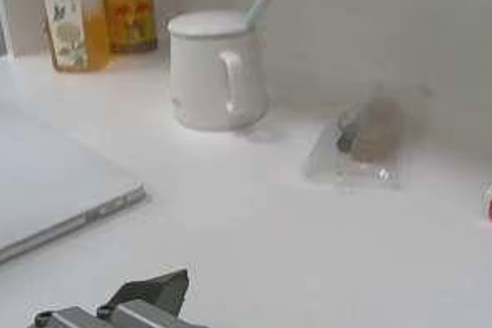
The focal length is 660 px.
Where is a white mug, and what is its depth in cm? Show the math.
Pixel: (216, 74)
Edge pixels: (217, 12), (220, 129)
Apparent size = √((220 - 217)² + (129 - 12)²) = 117 px
Real size ≈ 10.4 cm
Distance from the camera = focal length · real size / apparent size = 660 · 10.4 / 117 = 58.7 cm
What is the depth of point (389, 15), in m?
0.655
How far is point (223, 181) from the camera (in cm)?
50.1
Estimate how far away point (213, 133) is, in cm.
58.2
